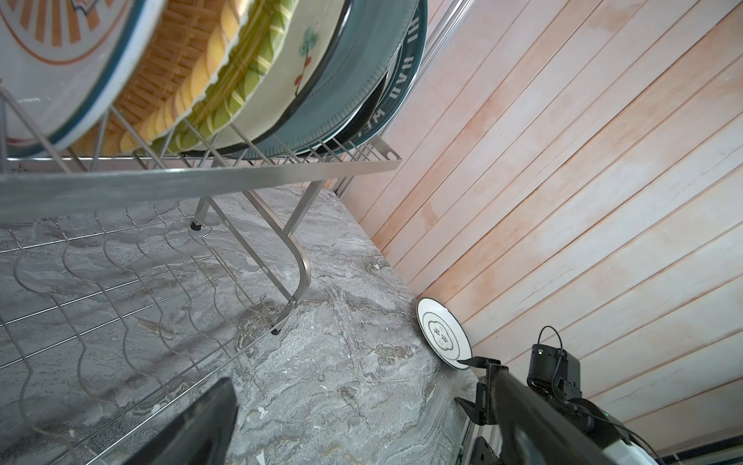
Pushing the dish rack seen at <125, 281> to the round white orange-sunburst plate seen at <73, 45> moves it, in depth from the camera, closer
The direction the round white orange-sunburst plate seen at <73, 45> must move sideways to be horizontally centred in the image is right.
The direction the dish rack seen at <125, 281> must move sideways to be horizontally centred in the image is right.
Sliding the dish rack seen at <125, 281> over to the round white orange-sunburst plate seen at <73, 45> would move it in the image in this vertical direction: up.
